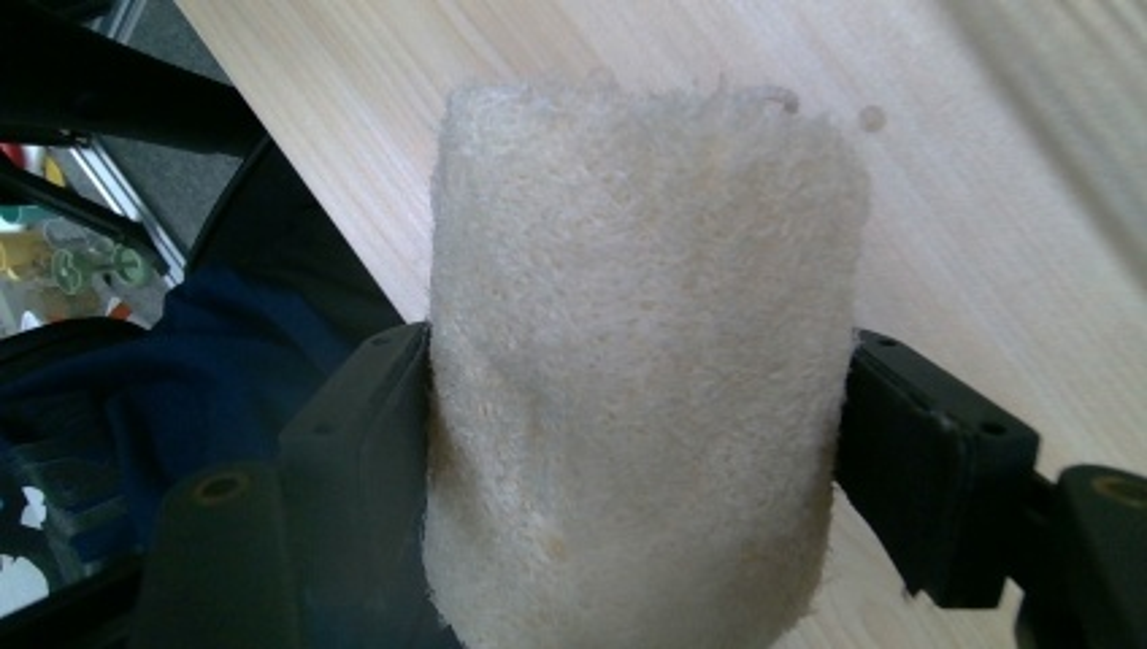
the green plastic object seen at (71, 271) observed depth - 120cm
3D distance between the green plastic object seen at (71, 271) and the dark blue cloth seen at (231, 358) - 125cm
